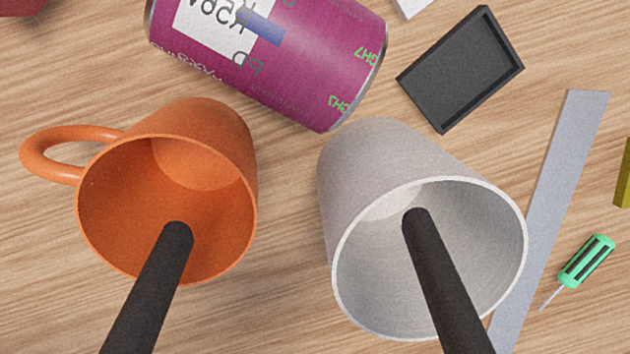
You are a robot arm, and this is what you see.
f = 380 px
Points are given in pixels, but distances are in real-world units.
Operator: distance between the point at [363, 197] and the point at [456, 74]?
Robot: 5.6 inches
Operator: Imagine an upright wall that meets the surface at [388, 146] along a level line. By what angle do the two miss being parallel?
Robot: 3 degrees
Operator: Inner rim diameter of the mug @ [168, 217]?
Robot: 3.1 inches
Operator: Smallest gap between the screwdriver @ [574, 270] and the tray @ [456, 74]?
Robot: 6.9 inches
